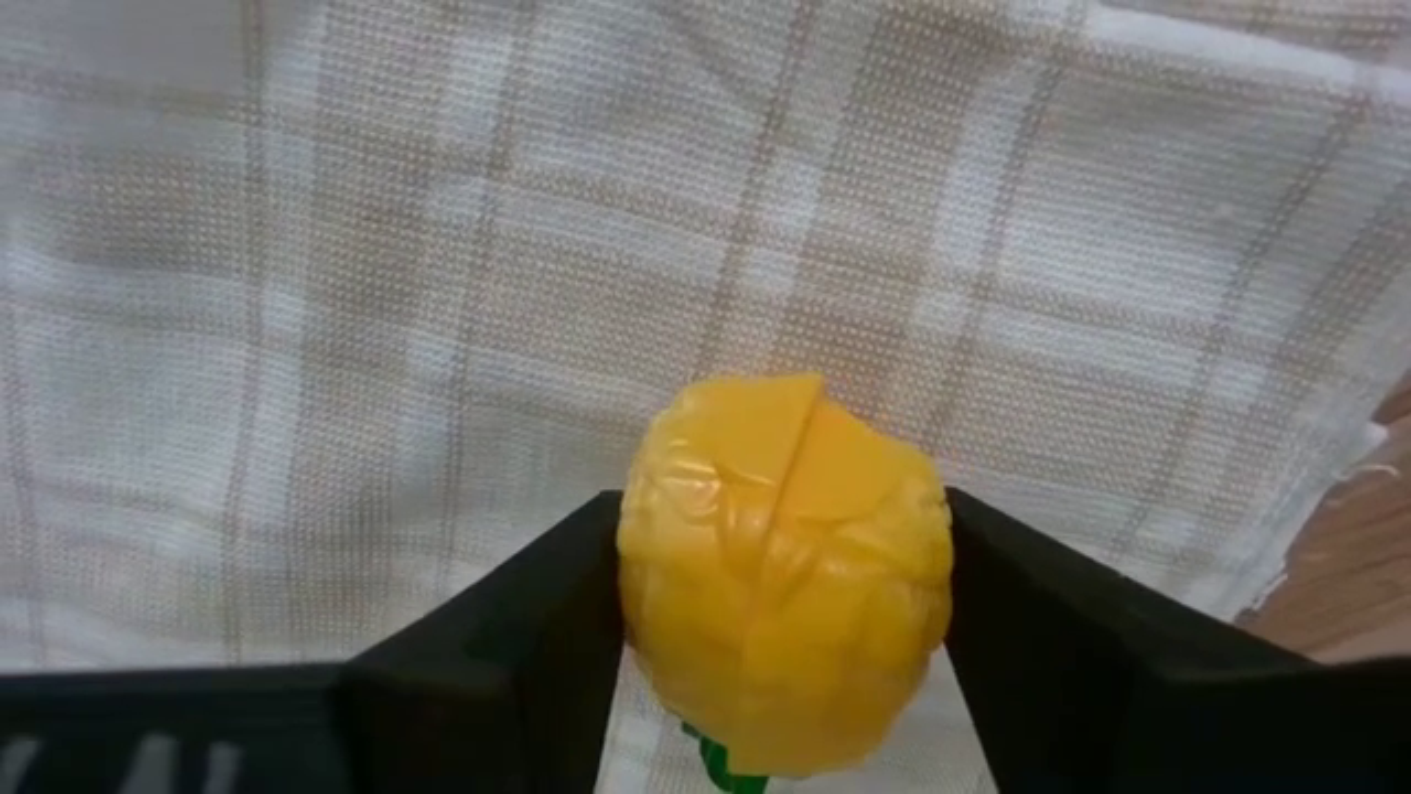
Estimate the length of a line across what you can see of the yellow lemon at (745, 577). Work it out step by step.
True span ≈ 4.0 cm
Edges: (621, 585), (951, 564)
Apparent span = √((951 − 621)² + (585 − 564)²) = 331 px
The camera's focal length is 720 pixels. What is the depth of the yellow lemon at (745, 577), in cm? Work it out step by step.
Distance = focal length × true span ÷ apparent span = 720 × 4.0 ÷ 331 = 8.7 cm
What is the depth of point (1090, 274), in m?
0.110
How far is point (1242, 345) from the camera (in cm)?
11.2
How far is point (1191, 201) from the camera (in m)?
0.106
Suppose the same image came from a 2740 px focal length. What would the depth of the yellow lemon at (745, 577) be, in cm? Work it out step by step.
Distance = focal length × true span ÷ apparent span = 2740 × 4.0 ÷ 331 = 33.1 cm
